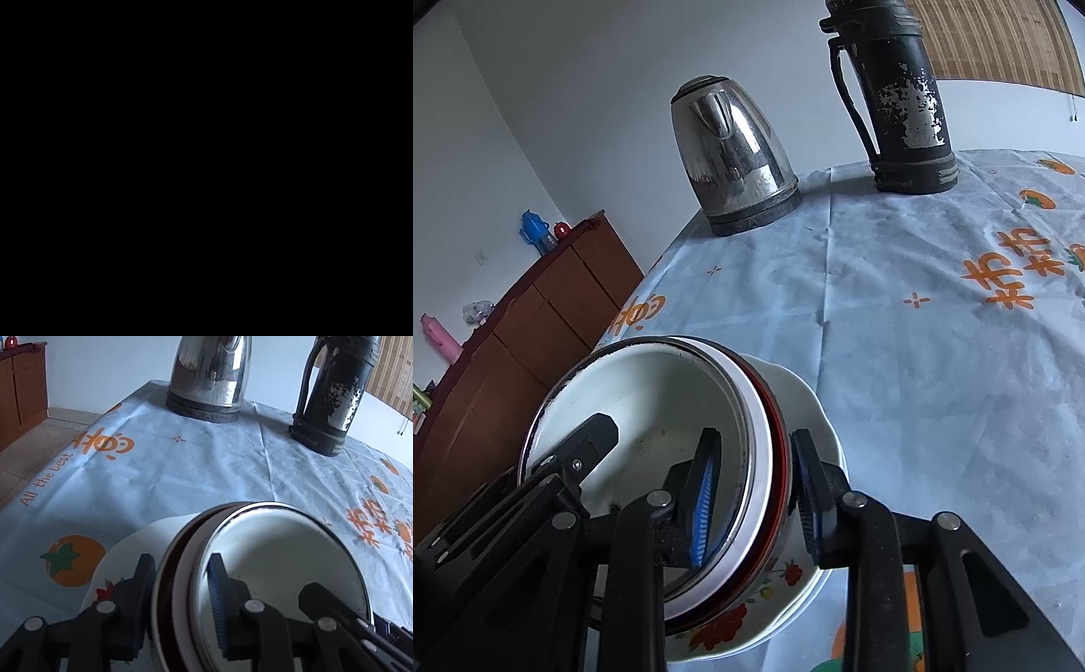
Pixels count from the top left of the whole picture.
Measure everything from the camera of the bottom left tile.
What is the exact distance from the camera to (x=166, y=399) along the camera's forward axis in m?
0.49

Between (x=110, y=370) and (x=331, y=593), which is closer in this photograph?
(x=331, y=593)

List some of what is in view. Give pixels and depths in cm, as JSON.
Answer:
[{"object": "printed orange persimmon", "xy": [73, 560], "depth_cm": 17.7}, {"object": "pale blue tablecloth", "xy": [148, 474], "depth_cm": 28.5}, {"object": "steel kettle", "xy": [212, 359], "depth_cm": 38.4}, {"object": "nested bowls", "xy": [283, 565], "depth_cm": 14.3}, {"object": "worn black thermos", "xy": [334, 379], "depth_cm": 37.8}]

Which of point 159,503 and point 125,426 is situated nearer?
point 159,503

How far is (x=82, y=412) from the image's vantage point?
6.167ft

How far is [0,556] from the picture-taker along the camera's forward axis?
0.15 meters

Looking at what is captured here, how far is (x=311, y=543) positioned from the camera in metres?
0.14

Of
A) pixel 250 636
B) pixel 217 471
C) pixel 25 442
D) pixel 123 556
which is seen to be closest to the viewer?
pixel 250 636

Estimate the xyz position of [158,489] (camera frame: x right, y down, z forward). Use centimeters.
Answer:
(-5.4, -1.7, 27.0)

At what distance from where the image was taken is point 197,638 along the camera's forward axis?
71 millimetres

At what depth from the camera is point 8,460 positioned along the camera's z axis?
1365 mm

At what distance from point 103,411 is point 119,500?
1977 millimetres

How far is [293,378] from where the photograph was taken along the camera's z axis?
1.49m

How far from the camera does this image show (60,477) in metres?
0.24

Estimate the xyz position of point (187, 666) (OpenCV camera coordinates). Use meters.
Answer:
(-0.005, 0.051, 0.064)

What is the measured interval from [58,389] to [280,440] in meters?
2.17

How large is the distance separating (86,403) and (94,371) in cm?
32.4

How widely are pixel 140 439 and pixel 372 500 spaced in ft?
1.41
